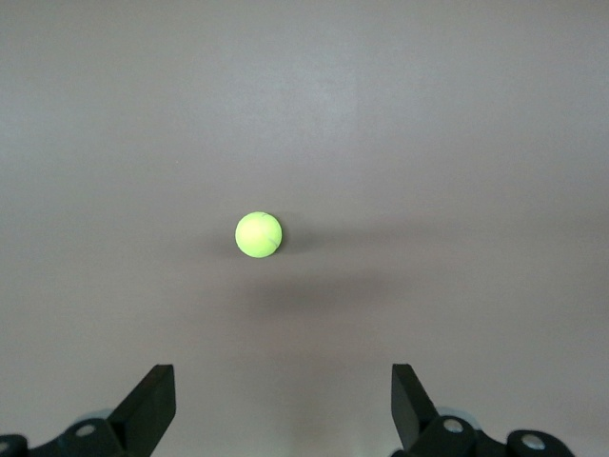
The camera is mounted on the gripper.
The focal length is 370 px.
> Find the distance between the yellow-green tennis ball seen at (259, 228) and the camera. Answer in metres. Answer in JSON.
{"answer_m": 0.505}
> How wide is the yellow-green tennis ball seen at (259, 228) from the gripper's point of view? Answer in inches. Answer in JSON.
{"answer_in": 2.5}
